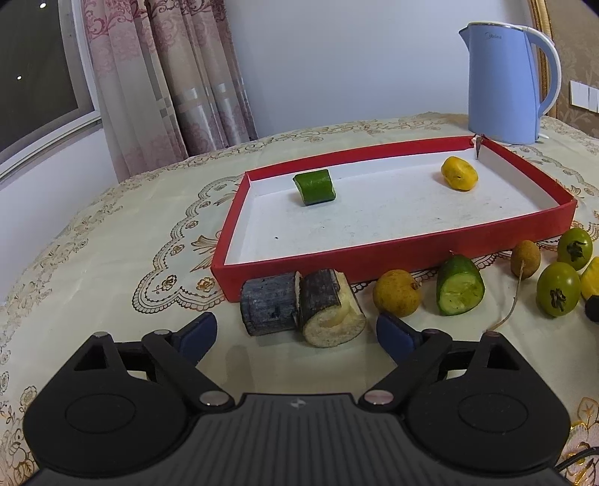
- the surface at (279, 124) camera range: 124.8 centimetres
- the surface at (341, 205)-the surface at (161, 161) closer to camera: The surface at (341, 205)
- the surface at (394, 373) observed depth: 6.8 centimetres
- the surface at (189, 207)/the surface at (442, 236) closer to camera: The surface at (442, 236)
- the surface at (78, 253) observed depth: 34.1 centimetres
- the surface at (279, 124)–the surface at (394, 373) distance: 134.1 centimetres
